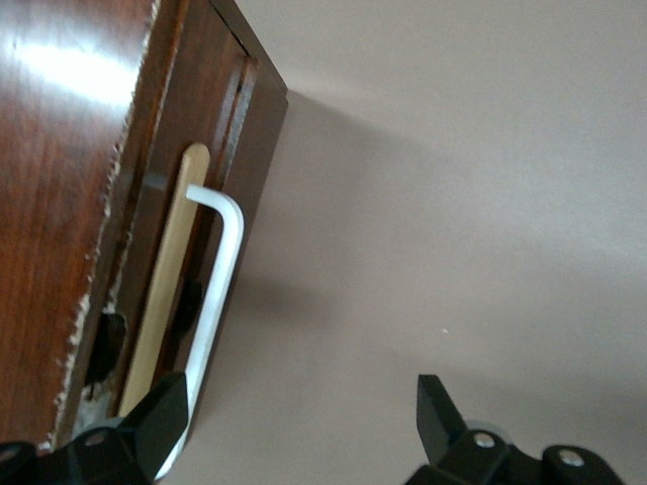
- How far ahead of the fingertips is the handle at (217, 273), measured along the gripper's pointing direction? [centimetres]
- The forward distance from the fingertips along the gripper's pointing direction to the handle at (217, 273) is 3.9 cm.
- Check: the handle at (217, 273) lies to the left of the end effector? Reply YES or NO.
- YES.
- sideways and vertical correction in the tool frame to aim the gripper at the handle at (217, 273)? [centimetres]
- In the tool frame, pointing the fingers straight at the handle at (217, 273) calls for a shift of 4.5 cm left and 4.6 cm up.
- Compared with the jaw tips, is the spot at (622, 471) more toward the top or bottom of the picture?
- The spot at (622, 471) is nearer the bottom of the picture than the jaw tips.
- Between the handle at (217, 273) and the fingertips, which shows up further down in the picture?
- The fingertips are further down in the picture.
